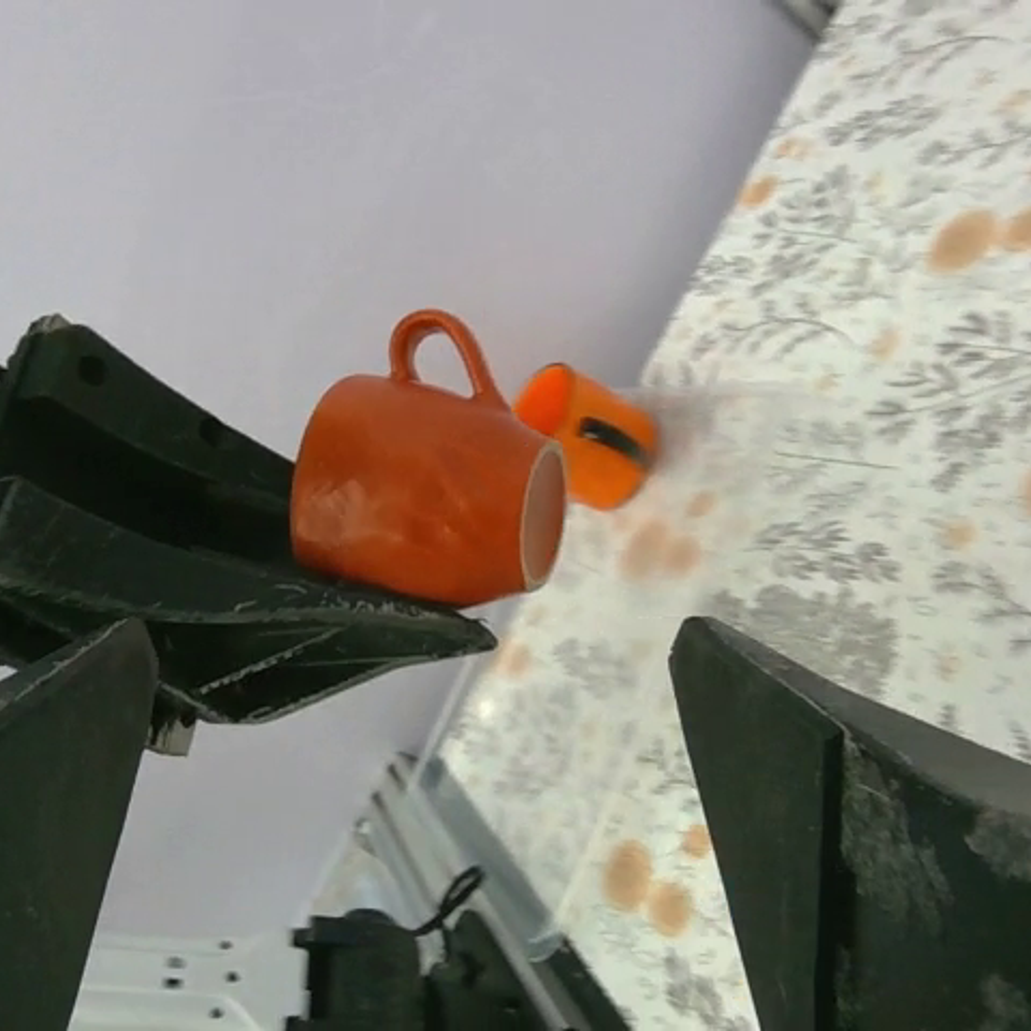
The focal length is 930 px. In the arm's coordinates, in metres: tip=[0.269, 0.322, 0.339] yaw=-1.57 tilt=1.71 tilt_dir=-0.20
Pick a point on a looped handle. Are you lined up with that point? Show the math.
Looped handle: at (404, 349)
Where the gripper would land if it went straight down: right of the image
Error right in the image ≈ -0.005 m
Error up in the image ≈ 0.115 m
Image right, in the arm's axes = (cos(yaw), sin(yaw)) = (cos(-1.57), sin(-1.57)) = (0.001, -1.000)
Image up, in the arm's axes = (-sin(yaw), cos(yaw)) = (1.000, 0.001)
Move = error right × image right + error up × image up = -0.005 × (0.001, -1.000) + 0.115 × (1.000, 0.001) = (0.115, 0.005) m
Goal = tip + move = (0.269, 0.322) + (0.115, 0.005) = (0.384, 0.327) m
Length of the move = √(0.115² + 0.005²) = 0.115 m
Lined up (within 0.02 m)? 0.115 ≥ 0.02, so no
